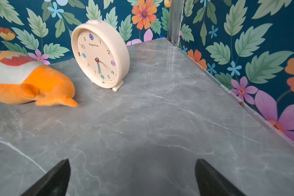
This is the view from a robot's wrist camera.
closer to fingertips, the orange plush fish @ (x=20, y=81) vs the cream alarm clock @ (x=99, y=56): the cream alarm clock
